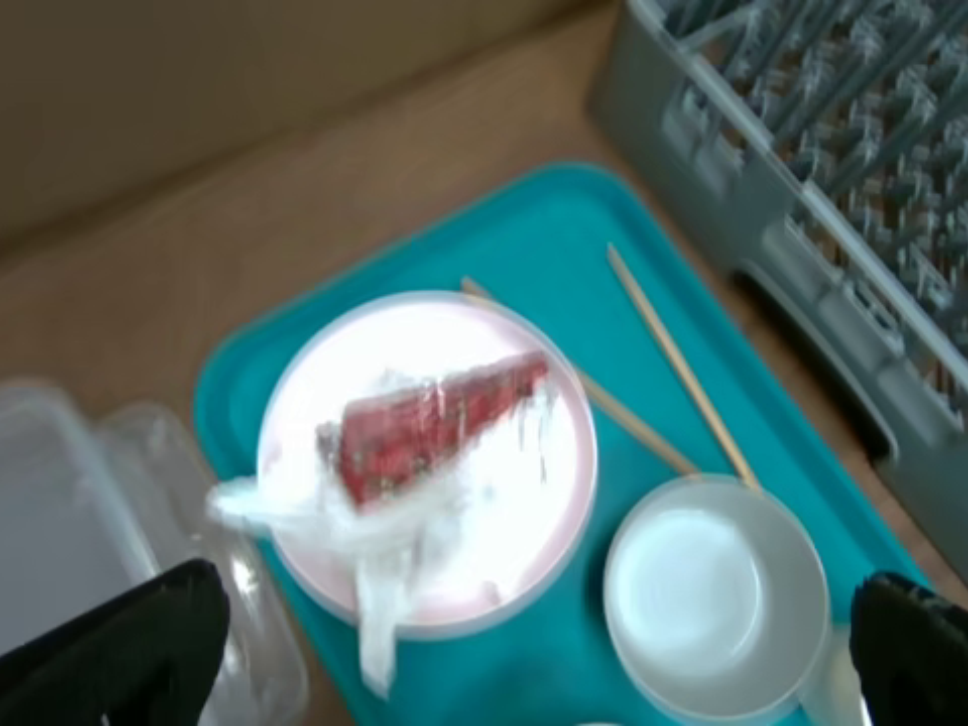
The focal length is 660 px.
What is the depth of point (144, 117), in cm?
36.3
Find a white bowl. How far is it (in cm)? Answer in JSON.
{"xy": [712, 581], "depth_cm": 37.7}
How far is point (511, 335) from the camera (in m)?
0.39
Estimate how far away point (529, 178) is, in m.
0.43
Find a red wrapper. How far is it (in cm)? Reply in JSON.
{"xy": [412, 426], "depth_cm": 35.3}
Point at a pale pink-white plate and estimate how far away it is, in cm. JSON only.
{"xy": [416, 333], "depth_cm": 39.2}
